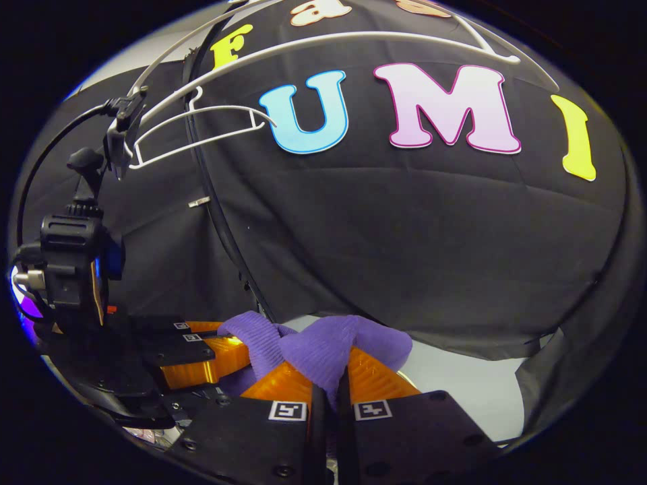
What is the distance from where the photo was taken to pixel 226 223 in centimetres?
90.5

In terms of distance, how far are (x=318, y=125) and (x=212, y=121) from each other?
0.520 meters

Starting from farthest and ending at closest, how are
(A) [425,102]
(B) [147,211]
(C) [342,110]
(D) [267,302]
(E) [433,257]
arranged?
(D) [267,302]
(B) [147,211]
(E) [433,257]
(C) [342,110]
(A) [425,102]

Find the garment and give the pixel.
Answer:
(332, 347)

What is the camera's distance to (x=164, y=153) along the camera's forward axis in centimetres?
69.3

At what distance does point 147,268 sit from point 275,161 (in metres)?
0.959

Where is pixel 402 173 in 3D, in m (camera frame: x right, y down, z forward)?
(0.209, -0.209, 0.519)

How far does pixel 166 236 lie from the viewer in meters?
0.848

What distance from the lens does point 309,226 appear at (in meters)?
0.818

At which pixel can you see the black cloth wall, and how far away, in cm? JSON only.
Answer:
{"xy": [433, 236], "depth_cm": 57.7}

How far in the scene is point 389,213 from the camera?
24.14 inches

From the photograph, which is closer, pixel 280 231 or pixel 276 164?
pixel 276 164

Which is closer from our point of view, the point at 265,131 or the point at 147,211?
the point at 265,131

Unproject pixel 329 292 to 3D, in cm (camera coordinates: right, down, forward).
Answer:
(2.9, 29.0, 108.8)

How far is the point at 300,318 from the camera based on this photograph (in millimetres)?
1295

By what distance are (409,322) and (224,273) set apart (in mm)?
970

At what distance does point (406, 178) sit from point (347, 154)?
18.4 centimetres

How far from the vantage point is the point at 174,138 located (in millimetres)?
712

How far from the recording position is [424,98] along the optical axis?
1.167 ft
